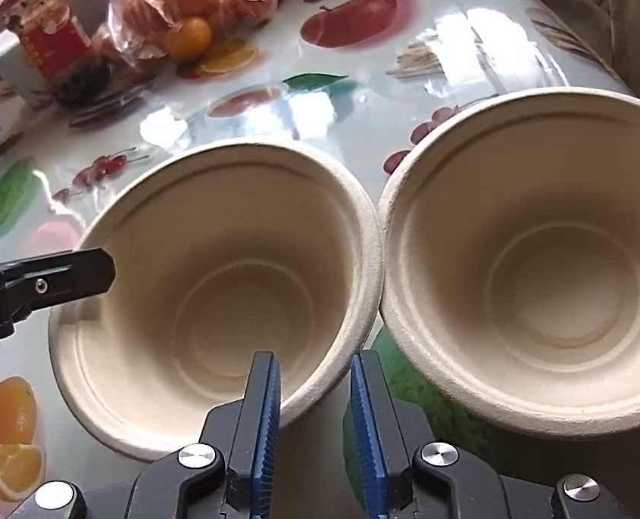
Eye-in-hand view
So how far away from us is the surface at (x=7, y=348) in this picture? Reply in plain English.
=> The camera is 232mm from the surface at (x=7, y=348).
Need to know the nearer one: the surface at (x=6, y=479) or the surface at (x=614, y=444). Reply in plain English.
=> the surface at (x=614, y=444)
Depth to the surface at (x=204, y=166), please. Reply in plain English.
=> Close to 194mm.
